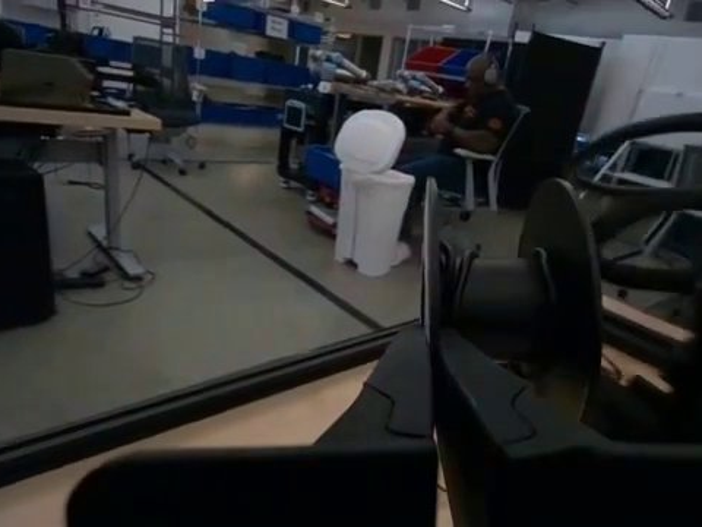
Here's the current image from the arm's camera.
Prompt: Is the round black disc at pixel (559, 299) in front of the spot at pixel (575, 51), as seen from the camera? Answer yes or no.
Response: yes

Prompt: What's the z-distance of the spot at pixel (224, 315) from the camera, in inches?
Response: 82.3 inches

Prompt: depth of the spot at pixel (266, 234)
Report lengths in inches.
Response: 124.7 inches

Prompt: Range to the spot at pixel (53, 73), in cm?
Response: 193.8 centimetres

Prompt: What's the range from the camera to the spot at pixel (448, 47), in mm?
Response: 4982 millimetres

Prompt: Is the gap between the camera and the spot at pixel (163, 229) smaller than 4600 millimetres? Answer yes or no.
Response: yes

